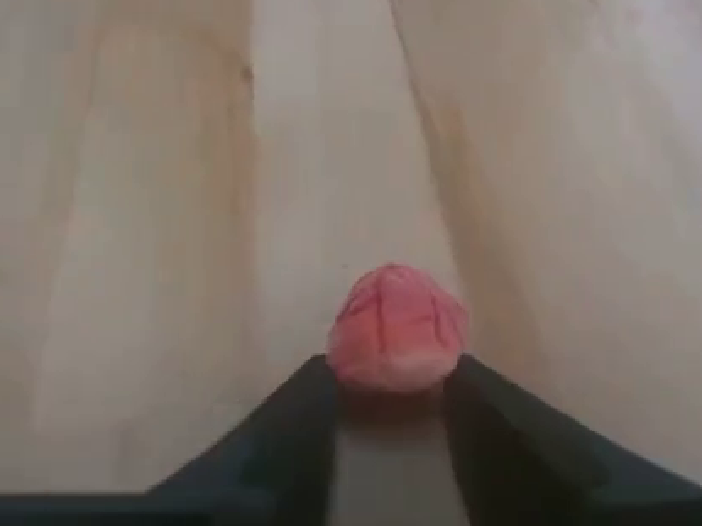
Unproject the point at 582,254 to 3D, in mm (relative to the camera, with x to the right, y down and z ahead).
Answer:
(54, -2, 128)

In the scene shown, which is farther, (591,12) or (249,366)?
(591,12)

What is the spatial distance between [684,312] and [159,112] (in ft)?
0.45

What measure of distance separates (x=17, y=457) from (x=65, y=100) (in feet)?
0.32

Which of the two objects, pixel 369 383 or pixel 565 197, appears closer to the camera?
pixel 369 383

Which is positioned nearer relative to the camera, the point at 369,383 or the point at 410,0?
the point at 369,383

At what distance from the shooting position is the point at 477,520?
0.281 ft

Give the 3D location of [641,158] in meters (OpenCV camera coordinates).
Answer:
(0.076, -0.027, 0.145)

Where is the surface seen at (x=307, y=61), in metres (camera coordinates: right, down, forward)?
(-0.013, -0.059, 0.161)

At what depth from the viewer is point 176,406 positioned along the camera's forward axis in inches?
4.17

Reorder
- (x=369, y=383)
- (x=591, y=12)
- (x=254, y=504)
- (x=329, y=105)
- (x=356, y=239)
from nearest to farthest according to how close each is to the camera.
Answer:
(x=254, y=504) → (x=369, y=383) → (x=356, y=239) → (x=329, y=105) → (x=591, y=12)

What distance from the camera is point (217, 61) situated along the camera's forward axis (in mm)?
160

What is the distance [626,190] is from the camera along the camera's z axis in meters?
0.14

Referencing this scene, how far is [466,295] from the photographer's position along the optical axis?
12.1cm

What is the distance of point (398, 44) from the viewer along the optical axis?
0.546ft

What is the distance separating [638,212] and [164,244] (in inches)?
4.49

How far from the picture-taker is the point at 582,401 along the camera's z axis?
109 mm

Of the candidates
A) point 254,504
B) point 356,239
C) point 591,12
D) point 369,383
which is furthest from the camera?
point 591,12

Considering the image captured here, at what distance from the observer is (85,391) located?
4.22 inches

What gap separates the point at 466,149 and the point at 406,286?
0.06m

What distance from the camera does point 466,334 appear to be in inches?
4.56

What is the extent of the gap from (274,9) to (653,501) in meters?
0.17

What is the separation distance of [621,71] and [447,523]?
139mm
